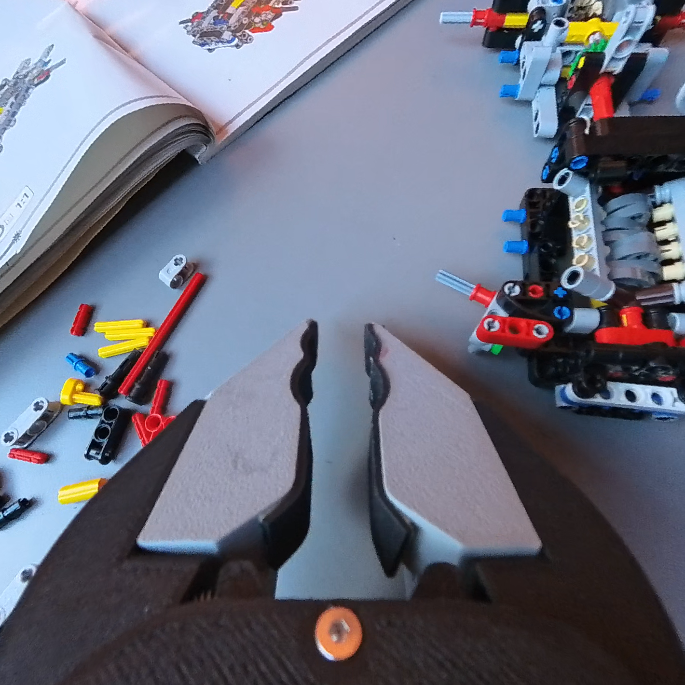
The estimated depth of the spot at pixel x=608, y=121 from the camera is 13.3 centimeters.
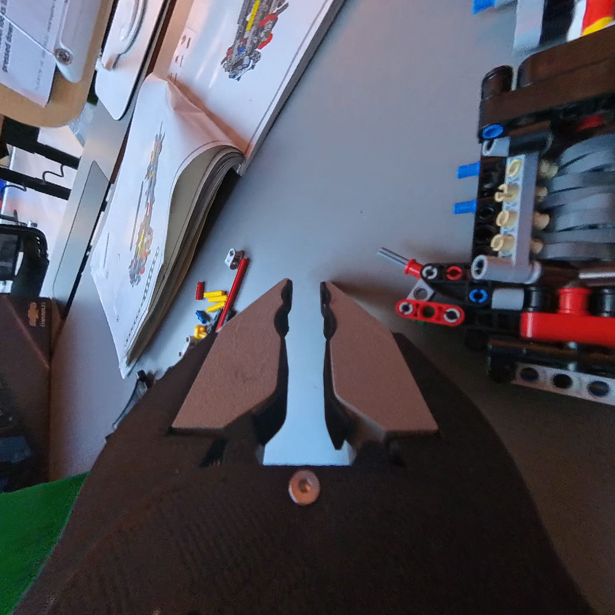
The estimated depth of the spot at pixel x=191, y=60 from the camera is 24.9 centimeters.
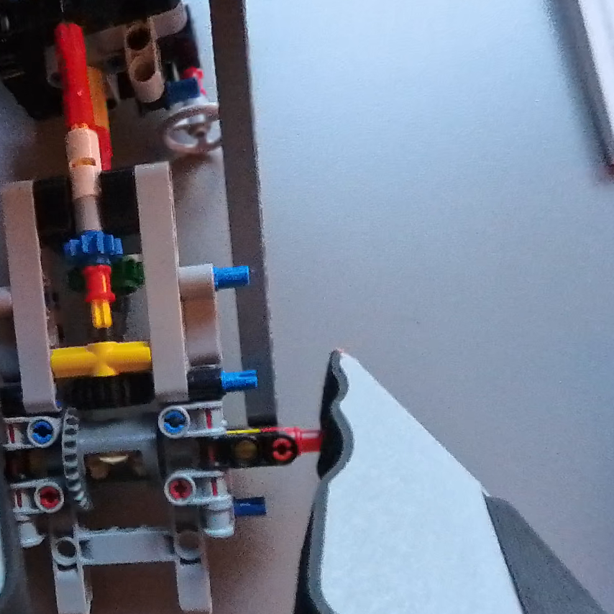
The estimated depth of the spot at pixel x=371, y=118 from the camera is 20.7 centimeters.
